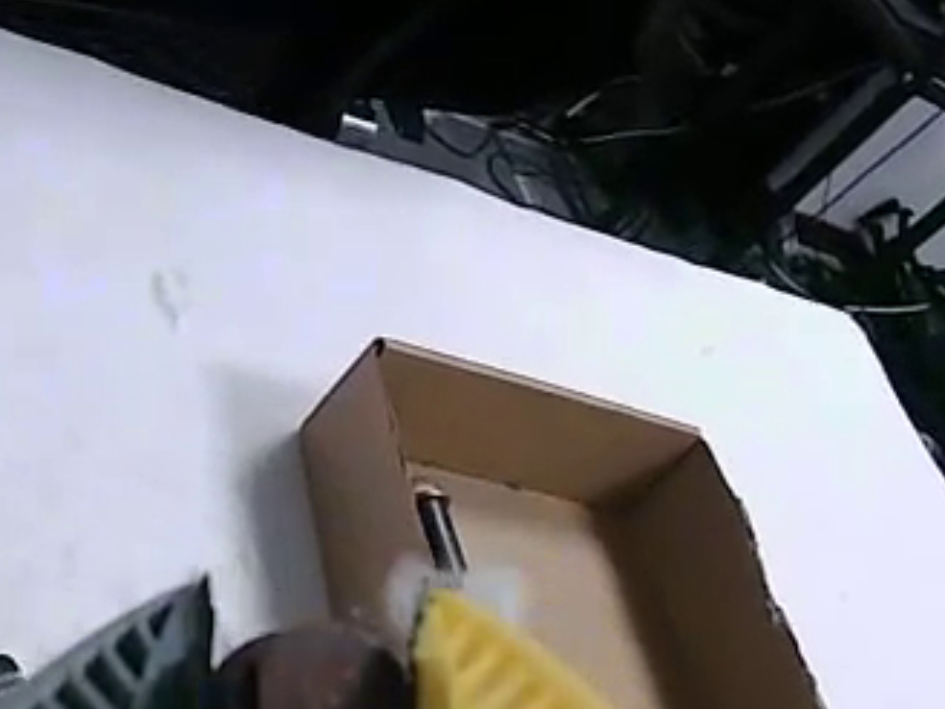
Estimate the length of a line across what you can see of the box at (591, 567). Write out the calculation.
True span ≈ 18.9 cm
Opposite edges: (314, 409), (822, 698)
Span in pixels = sqrt((822 - 314)^2 + (698 - 409)^2) = 584 px
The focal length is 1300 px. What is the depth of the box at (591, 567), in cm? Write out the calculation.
Depth = focal length * true span / span in pixels = 1300 * 18.9 / 584 = 42.1 cm
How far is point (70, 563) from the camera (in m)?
0.351
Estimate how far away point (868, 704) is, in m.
0.516
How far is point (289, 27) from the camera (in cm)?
73.5
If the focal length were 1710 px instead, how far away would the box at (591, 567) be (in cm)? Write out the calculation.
Depth = focal length * true span / span in pixels = 1710 * 18.9 / 584 = 55.3 cm
